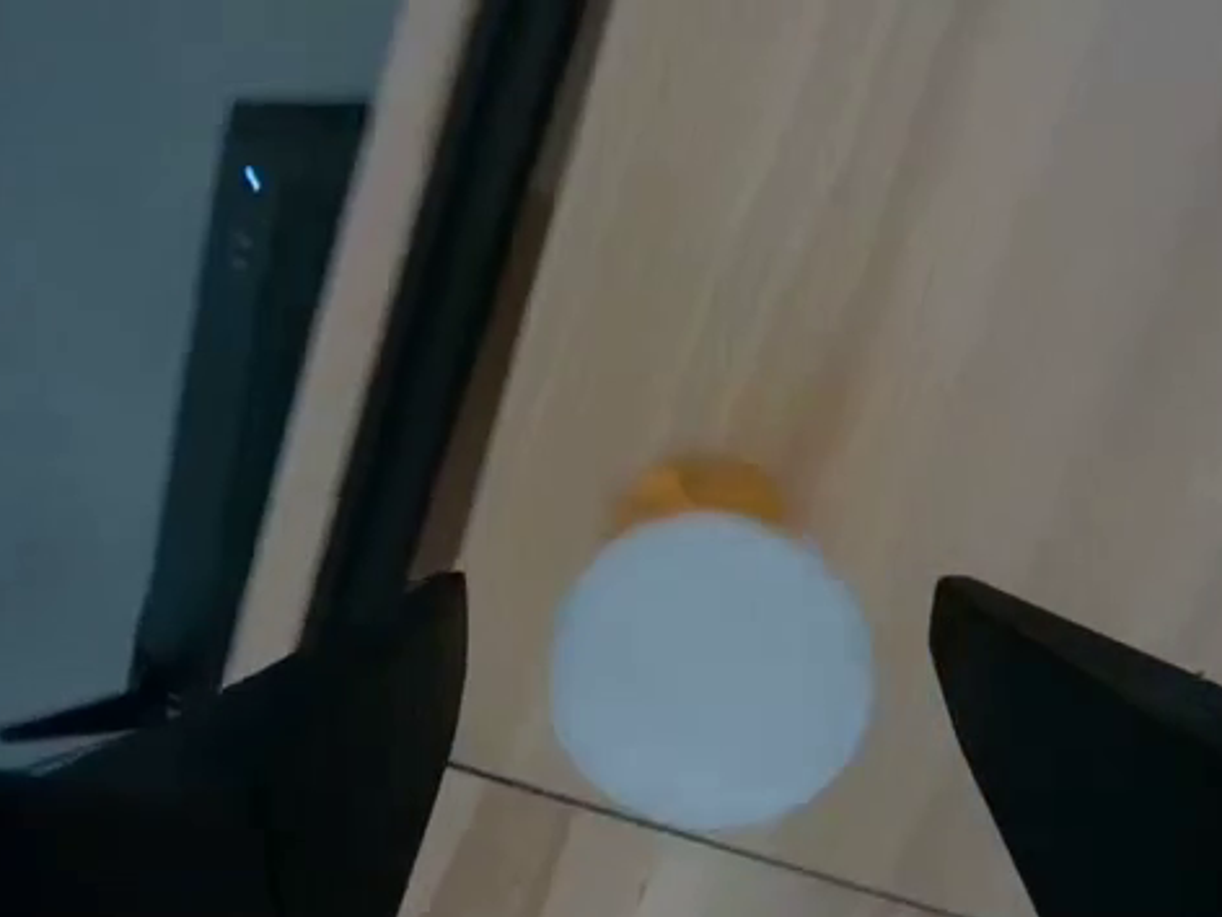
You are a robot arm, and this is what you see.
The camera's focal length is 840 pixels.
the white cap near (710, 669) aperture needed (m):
0.04
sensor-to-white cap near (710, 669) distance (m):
0.12
